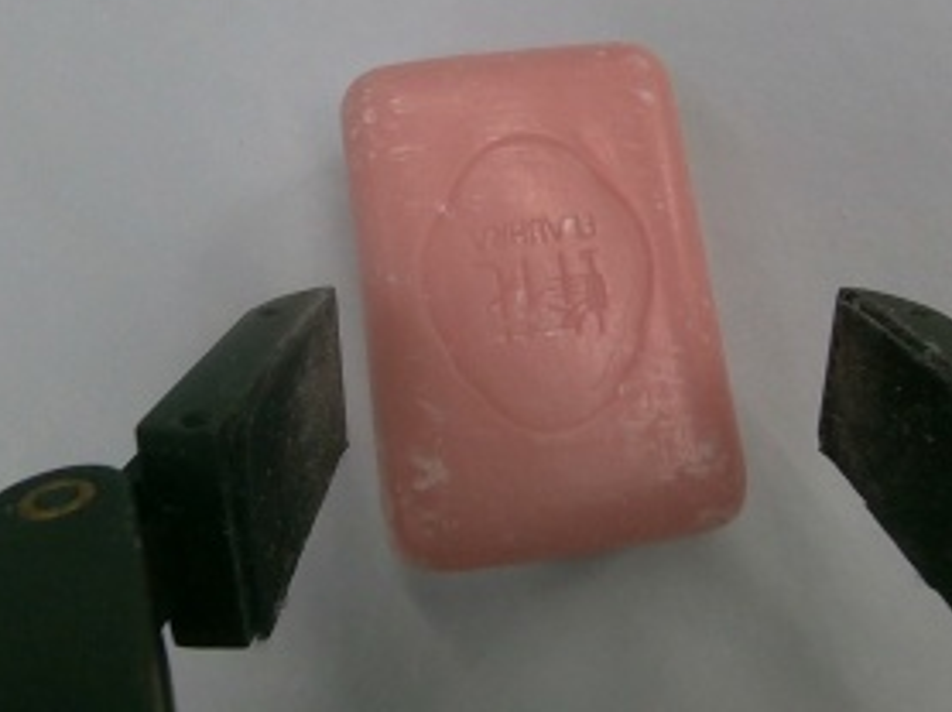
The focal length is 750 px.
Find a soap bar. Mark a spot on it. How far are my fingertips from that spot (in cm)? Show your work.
Where the fingertips would meet: at (585, 344), depth: about 11.2 cm
Soap bar: at (559, 453), depth: about 10.1 cm
Forward = object depth - fingertip depth = 10.1 - 11.2 = -1.1 cm
Right of the fingertips: about -0.4 cm
Down from the fingertips: about 1.4 cm
Total distance = sqrt(forward^2 + right^2 + down^2) = sqrt((-1.1)^2 + (-0.4)^2 + 1.4^2) = 1.8 cm
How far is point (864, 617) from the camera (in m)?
0.123
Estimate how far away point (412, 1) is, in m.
0.141
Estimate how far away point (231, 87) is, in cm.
13.7
